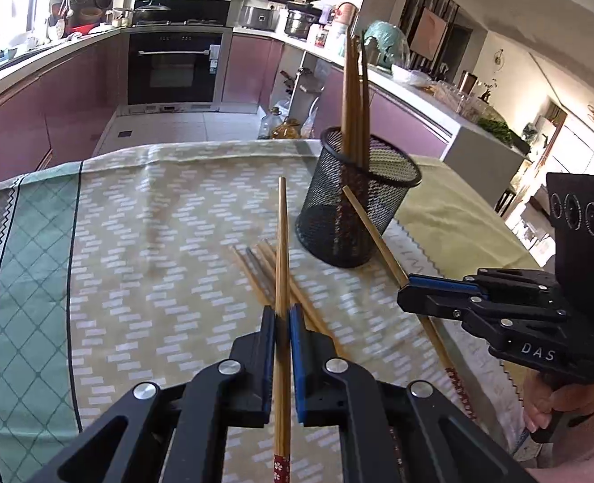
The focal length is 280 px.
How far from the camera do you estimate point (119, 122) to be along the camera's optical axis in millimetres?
1752

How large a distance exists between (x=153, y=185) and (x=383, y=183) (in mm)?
214

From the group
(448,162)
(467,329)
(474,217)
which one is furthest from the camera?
(448,162)

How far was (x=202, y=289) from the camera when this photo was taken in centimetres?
19.5

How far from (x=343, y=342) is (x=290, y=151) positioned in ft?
0.838

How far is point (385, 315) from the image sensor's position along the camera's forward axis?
0.223 meters

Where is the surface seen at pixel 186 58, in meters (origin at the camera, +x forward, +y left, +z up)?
(1.727, 0.859, 1.477)

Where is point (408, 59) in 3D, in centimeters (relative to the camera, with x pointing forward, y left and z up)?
(140.2, -74.2, 117.7)

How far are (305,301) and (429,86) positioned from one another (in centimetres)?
122.7

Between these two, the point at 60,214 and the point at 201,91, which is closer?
the point at 60,214

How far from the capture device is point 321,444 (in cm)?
13.8

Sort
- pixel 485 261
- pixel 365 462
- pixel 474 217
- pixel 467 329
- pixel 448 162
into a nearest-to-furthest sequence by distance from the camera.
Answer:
pixel 365 462 → pixel 467 329 → pixel 485 261 → pixel 474 217 → pixel 448 162

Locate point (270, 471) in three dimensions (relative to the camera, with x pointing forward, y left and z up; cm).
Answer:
(11.9, 1.3, -13.4)

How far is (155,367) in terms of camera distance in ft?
0.473

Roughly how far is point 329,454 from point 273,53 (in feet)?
7.993

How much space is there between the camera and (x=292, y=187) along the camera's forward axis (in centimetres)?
31.7

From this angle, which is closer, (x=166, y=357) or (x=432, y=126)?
(x=166, y=357)

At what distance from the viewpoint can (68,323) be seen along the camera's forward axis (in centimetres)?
13.8

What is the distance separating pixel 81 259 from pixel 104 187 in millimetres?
90

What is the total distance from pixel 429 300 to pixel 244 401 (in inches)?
4.96

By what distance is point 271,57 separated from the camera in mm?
1943

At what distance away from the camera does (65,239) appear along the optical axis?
0.180 metres

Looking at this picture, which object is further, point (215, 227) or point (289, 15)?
point (289, 15)
